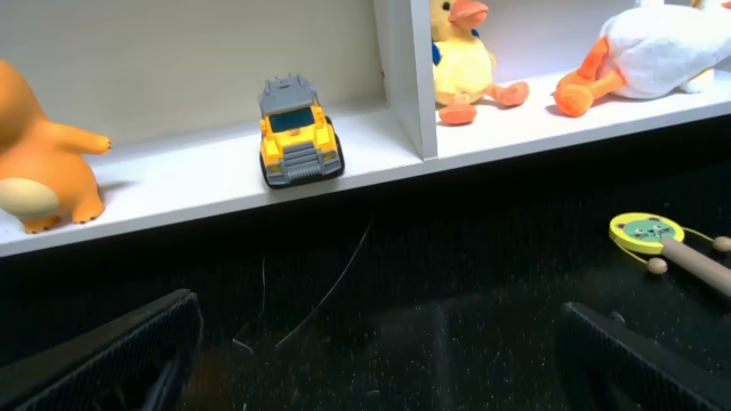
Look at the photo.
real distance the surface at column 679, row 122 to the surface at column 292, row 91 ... 0.312 meters
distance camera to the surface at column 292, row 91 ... 0.285 meters
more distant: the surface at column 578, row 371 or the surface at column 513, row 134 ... the surface at column 513, row 134
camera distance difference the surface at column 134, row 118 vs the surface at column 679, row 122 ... 0.151 meters
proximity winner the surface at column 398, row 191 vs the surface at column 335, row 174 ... the surface at column 335, row 174
